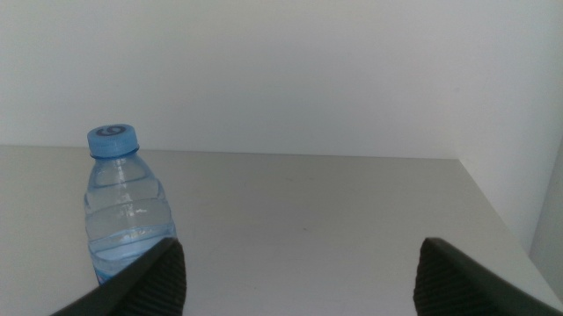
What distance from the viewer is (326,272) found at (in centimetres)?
38.7

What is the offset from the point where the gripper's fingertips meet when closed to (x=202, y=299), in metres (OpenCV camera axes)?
(-0.072, 0.092, 0.235)

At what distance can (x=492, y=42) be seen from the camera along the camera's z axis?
56.3 cm

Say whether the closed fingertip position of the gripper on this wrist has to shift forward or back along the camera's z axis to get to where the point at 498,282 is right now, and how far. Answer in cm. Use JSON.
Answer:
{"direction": "back", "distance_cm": 3.0}

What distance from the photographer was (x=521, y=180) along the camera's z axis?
2.127 feet

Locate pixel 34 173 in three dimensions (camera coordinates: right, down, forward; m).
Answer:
(-0.364, 0.020, 0.603)

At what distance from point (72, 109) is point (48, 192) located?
173mm

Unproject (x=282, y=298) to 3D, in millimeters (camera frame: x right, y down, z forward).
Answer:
(6, 124, 356)

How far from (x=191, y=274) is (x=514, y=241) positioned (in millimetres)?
346

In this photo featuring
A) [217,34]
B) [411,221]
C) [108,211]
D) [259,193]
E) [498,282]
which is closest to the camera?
[498,282]

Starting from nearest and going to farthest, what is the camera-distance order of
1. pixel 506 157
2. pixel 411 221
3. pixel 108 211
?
pixel 108 211
pixel 411 221
pixel 506 157

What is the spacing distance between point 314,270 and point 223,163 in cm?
29.3

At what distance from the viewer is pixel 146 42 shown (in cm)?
60.4

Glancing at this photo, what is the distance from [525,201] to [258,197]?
1.505ft

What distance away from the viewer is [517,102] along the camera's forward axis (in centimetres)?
59.6

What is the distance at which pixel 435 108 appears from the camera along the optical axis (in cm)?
61.1

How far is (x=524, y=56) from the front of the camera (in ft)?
1.862

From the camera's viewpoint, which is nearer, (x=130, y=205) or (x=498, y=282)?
(x=498, y=282)

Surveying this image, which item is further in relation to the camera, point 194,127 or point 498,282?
point 194,127

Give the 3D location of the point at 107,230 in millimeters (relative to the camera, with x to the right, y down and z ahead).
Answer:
(-124, 52, 295)

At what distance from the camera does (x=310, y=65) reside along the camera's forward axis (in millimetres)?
598

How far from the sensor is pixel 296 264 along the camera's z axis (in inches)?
15.70

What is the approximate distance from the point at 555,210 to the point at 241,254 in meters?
0.525

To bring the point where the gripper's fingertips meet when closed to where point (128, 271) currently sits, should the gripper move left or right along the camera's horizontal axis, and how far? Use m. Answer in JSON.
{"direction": "left", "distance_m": 0.042}

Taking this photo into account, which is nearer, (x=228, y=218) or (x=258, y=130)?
(x=228, y=218)

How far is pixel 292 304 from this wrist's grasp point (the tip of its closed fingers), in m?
0.249

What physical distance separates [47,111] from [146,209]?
477 mm
